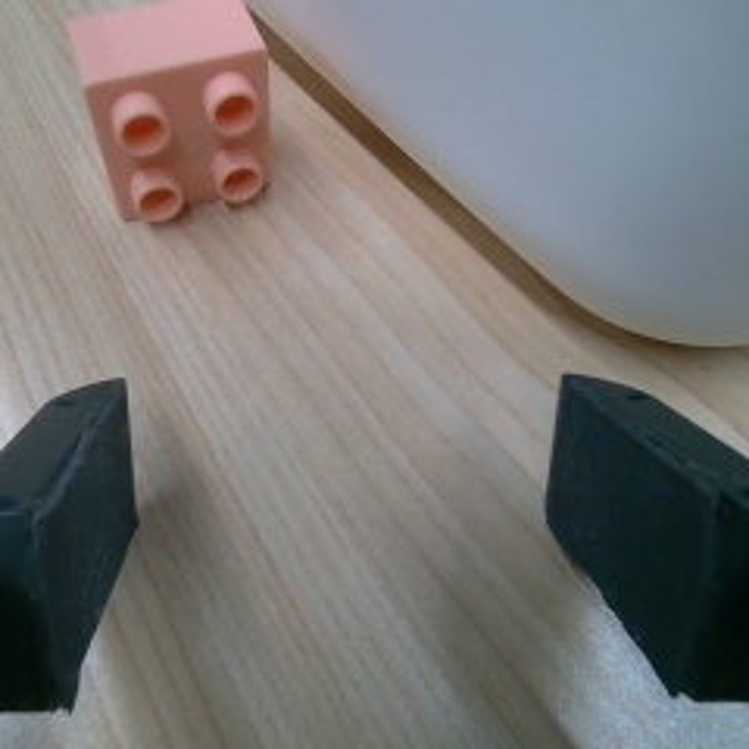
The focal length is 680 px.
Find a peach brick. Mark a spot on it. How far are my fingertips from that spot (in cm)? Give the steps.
Where the fingertips would meet: at (339, 414), depth ≈ 11.2 cm
Peach brick: at (173, 110), depth ≈ 12.0 cm
Ahead = object depth − fingertip depth = 12.0 − 11.2 = 0.8 cm
Right of the fingertips ≈ -2.9 cm
Down from the fingertips ≈ -5.3 cm
Total distance = √(ahead² + right² + down²) = √(0.8² + (-2.9)² + (-5.3)²) = 6.1 cm
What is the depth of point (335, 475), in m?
0.11
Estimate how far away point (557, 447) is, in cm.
8.9
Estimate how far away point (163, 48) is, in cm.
11.4
